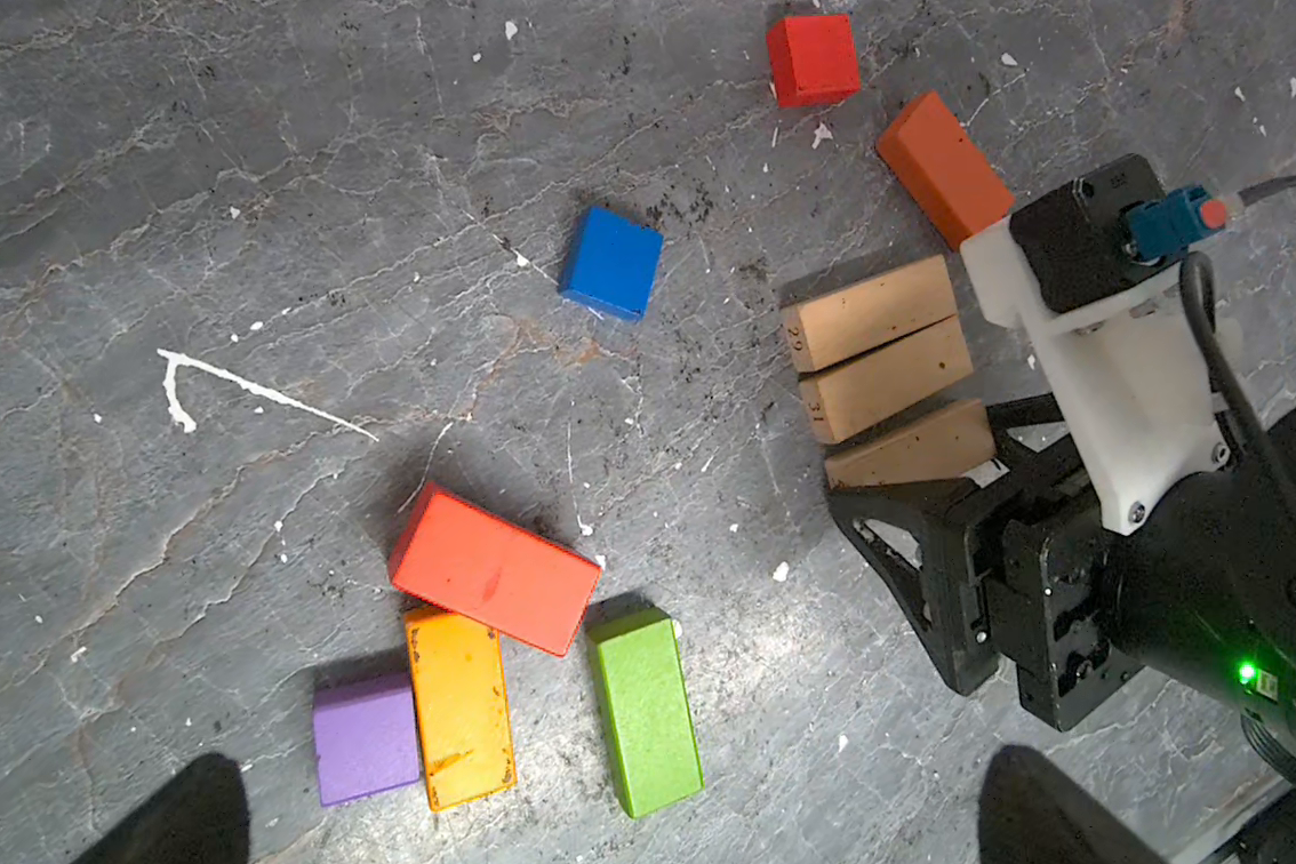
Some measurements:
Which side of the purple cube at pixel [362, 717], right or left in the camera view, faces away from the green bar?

Left.

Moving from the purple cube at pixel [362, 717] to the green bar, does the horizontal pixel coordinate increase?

Yes.

